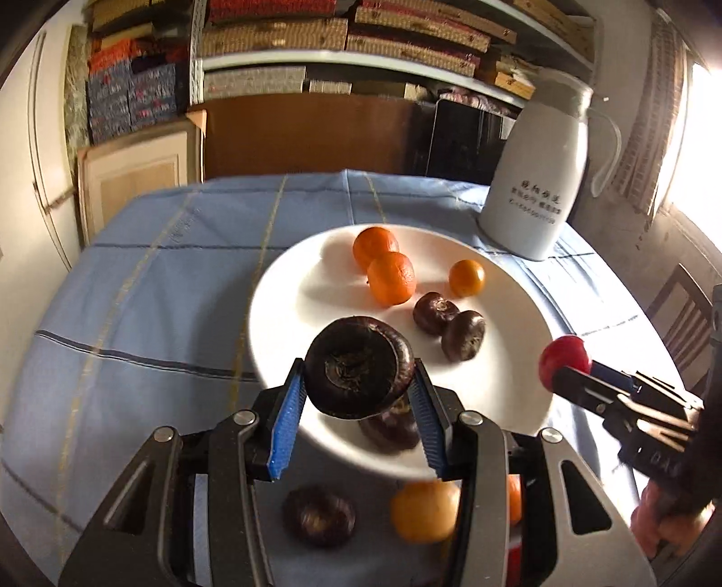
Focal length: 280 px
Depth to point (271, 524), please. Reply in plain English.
Maybe 0.12 m.
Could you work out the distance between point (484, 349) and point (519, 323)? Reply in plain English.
Close to 0.05 m.
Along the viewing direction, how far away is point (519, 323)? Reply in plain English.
Depth: 0.24 m.
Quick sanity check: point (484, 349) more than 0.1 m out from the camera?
Yes.
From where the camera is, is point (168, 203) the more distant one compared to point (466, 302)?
Yes.
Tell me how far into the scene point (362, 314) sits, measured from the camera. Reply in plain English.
The camera is 0.24 m from point (362, 314).
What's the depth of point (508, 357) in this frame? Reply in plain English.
It's about 0.22 m away.
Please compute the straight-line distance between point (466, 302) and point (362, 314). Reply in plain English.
About 0.11 m, straight-line.
